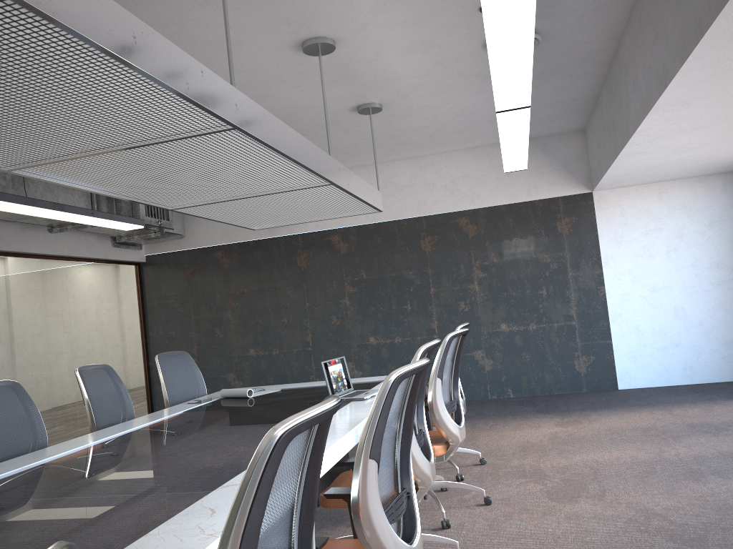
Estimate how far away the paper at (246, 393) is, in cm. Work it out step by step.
Endpoints: (219, 394), (280, 391)
True size: about 51.2 cm
Apparent size = sqrt((280 - 219)^2 + (394 - 391)^2) = 61 px
Focal length: about 630 px
Distance from the camera = focal length * true size / apparent size = 630 * 51.2 / 61 = 528.8 cm
